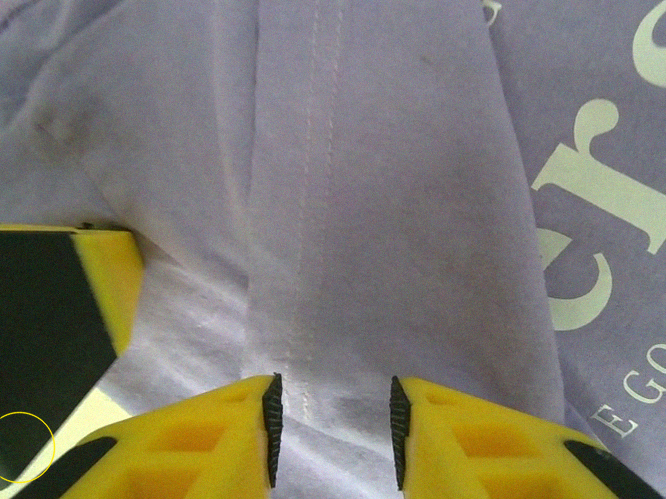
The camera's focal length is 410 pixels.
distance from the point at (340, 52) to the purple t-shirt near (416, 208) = 4.7 cm
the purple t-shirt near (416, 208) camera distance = 10.8 cm
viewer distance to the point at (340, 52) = 11.0 cm
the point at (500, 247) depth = 10.3 cm
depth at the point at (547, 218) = 10.4 cm
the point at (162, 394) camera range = 14.5 cm
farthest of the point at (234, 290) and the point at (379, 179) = The point at (234, 290)
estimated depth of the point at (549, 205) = 10.3 cm
